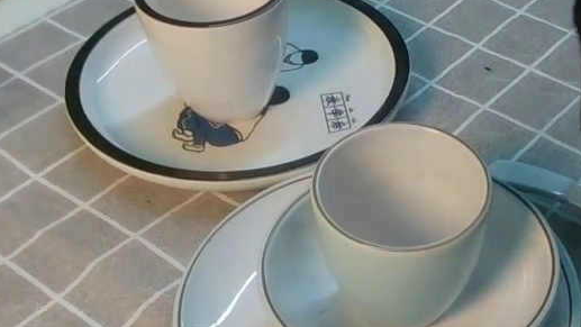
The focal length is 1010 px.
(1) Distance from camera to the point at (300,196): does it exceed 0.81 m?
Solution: No.
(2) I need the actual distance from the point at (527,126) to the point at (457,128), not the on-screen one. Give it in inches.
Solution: 1.6 in.
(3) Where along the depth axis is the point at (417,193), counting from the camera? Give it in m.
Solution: 0.431 m.
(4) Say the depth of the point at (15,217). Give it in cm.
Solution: 55.0 cm.
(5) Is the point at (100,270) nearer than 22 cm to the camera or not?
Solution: No.
